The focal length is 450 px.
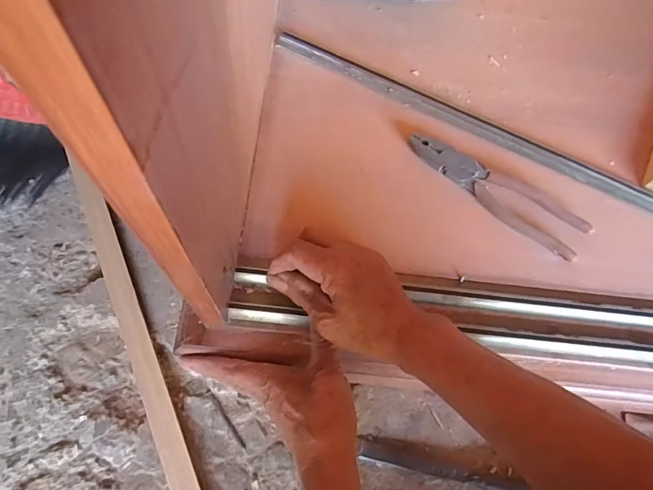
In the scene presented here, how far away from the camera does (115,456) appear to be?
485mm

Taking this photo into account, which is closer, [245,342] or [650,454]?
[650,454]

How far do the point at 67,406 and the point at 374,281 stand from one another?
0.38 m

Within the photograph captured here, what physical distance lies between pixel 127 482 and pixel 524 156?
54.4 cm

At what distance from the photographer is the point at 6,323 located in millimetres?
514

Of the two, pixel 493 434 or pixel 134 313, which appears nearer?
pixel 493 434

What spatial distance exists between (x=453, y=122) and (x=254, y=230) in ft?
0.83

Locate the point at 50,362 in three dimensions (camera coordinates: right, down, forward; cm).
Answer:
(-31.5, 13.3, 50.7)

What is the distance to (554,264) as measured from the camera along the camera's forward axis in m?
0.45

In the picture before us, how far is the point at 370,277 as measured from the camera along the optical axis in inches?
14.14

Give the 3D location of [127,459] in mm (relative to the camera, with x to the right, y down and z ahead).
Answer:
(-213, 226, 486)

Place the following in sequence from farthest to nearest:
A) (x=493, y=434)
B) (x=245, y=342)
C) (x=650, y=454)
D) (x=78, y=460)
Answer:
(x=78, y=460), (x=245, y=342), (x=493, y=434), (x=650, y=454)

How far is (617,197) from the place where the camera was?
1.576 feet

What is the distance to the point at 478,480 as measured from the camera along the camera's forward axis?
0.49 meters

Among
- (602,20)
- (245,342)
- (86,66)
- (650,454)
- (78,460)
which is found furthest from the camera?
(602,20)

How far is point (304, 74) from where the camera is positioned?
0.51m

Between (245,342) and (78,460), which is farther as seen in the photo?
(78,460)

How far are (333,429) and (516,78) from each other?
17.68 inches

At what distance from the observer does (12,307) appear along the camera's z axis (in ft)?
1.71

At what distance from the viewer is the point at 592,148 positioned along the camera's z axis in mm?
515

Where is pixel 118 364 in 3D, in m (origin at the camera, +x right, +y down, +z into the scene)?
(-0.243, 0.137, 0.522)

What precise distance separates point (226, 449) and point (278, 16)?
510mm

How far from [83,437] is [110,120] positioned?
1.575 ft
